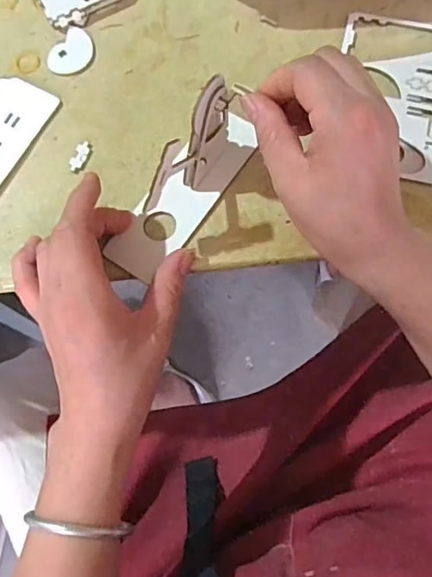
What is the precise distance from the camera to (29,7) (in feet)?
1.425

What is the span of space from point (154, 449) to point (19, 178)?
324 mm

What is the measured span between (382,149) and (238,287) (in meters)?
0.842

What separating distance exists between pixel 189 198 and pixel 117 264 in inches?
2.82

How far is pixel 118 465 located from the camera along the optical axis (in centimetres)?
31.9

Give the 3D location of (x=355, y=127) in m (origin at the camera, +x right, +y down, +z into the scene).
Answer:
(0.072, -0.083, 0.267)

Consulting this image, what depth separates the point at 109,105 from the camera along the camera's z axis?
1.331 feet

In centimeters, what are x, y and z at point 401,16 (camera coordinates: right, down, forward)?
(15.2, -22.3, 42.3)

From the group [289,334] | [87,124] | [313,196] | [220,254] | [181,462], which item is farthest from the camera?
[289,334]

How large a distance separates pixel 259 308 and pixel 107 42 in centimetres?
75.8

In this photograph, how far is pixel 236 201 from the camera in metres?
0.378

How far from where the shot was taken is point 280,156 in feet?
1.006

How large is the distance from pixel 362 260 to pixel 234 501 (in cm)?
28.3

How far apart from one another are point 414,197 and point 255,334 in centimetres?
75.5

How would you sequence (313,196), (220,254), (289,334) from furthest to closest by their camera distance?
1. (289,334)
2. (220,254)
3. (313,196)

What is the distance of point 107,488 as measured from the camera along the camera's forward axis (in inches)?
12.35

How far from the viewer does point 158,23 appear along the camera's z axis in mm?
426

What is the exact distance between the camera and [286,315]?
43.68 inches

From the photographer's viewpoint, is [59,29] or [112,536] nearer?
[112,536]

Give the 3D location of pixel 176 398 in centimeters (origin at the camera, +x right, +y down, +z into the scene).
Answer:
(-7.0, 19.7, 93.6)

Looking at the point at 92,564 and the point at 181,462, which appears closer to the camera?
the point at 92,564

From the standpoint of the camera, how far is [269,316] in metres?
1.113
